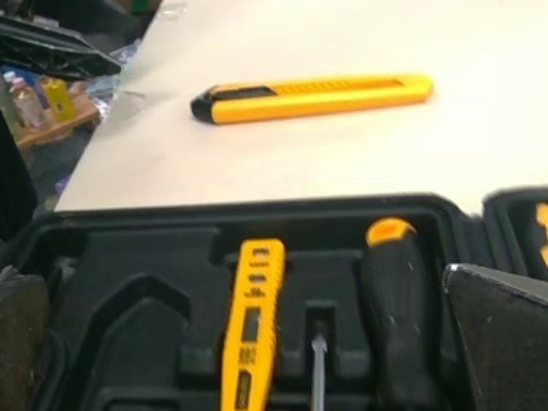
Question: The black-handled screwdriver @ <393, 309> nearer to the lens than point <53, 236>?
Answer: Yes

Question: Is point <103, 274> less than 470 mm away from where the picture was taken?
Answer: Yes

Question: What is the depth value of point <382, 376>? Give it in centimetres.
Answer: It's roughly 18.5 cm from the lens.

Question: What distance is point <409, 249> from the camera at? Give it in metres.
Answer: 0.218 m or so.

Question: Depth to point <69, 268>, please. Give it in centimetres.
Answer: Approximately 24.4 cm.

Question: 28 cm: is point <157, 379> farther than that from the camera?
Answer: No

